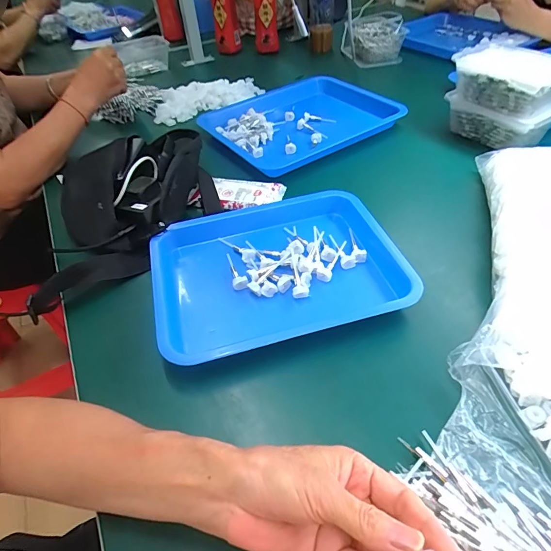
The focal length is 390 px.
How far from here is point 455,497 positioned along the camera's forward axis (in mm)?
291

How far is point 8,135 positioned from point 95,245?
0.39 meters

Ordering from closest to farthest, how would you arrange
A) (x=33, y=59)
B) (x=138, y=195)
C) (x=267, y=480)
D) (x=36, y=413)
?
(x=267, y=480)
(x=36, y=413)
(x=138, y=195)
(x=33, y=59)

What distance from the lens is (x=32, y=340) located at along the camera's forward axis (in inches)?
53.61

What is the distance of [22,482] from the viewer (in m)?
0.29

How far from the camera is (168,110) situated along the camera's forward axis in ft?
2.66

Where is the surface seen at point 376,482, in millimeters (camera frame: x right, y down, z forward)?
(63, 130, 241)

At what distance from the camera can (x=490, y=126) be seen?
0.65 m

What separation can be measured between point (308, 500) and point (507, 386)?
0.24 metres

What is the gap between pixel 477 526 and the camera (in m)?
0.27

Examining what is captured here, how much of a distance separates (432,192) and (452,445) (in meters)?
0.41

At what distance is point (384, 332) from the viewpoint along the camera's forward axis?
0.41 m

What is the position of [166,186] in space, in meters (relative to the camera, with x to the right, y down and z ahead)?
(-0.153, -0.125, 0.538)

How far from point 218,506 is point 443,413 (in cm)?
21.1

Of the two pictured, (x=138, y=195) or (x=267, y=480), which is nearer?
(x=267, y=480)

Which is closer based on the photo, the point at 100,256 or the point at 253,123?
the point at 100,256

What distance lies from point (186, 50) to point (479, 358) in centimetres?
117.8

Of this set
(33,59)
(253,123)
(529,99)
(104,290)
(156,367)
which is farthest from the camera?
(33,59)

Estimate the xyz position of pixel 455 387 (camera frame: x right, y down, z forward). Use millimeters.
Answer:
(165, 103, 354)

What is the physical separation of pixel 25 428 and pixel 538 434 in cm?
41.2

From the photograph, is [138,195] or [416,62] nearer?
[138,195]

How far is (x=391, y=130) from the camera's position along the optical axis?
2.383 ft

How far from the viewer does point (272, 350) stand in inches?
15.16
